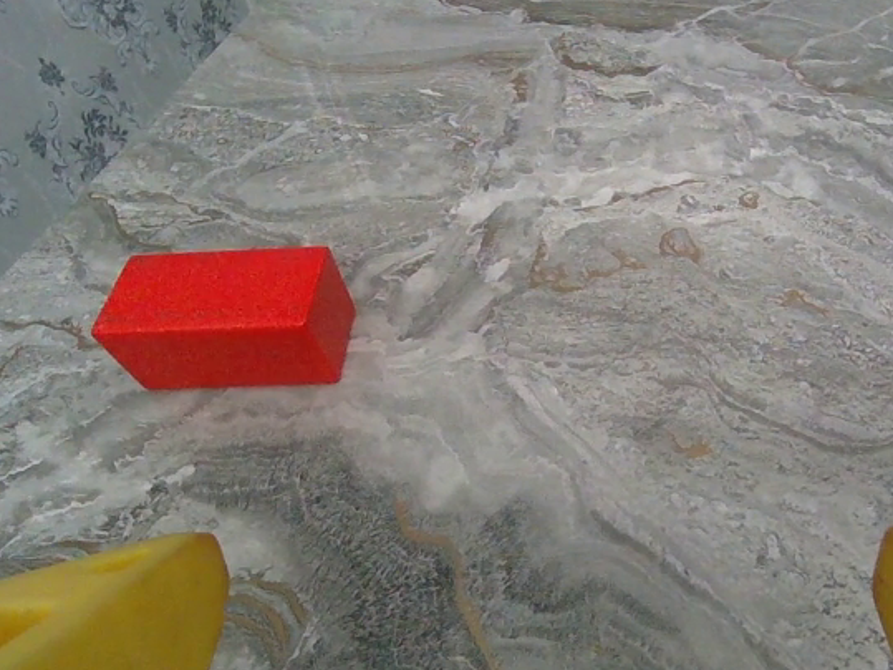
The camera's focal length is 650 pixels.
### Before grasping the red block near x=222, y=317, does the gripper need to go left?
yes

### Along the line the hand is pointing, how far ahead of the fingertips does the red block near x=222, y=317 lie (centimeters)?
8.6 cm

